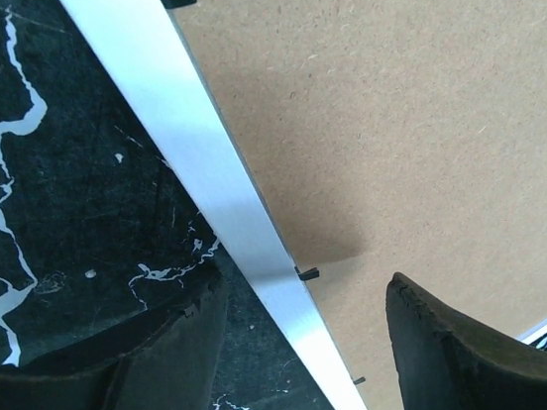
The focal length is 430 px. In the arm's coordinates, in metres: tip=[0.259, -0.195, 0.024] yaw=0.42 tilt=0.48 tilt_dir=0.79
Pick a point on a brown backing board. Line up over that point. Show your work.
Brown backing board: at (486, 129)
Going straight down, the gripper lands at: (299, 271)
Gap right in the picture: about 0.073 m
Gap up in the picture: about 0.039 m
Picture right, in the arm's axes = (cos(yaw), sin(yaw)) = (cos(0.42), sin(0.42)) = (0.913, 0.408)
Picture up, in the arm's axes = (-sin(yaw), cos(yaw)) = (-0.408, 0.913)
Move = gap right * picture right + gap up * picture up = 0.073 * (0.913, 0.408) + 0.039 * (-0.408, 0.913) = (0.051, 0.065) m
New position = tip + move = (0.259, -0.195) + (0.051, 0.065) = (0.310, -0.130) m
Distance to move = sqrt(0.051^2 + 0.065^2) = 0.083 m
Lined up to begin with (within 0.02 m)? 0.083 >= 0.02, so no
